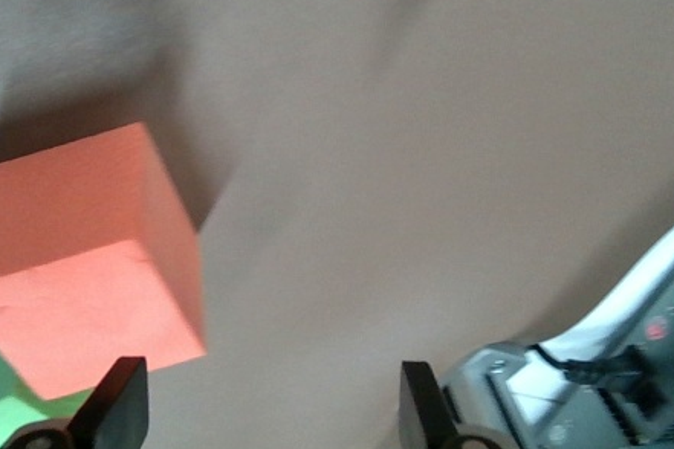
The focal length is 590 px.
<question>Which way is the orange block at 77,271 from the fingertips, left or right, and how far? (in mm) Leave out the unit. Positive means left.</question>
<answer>+55</answer>
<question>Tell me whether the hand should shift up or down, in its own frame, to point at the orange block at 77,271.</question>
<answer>up</answer>
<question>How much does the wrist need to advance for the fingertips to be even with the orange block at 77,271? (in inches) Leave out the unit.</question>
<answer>0.2</answer>
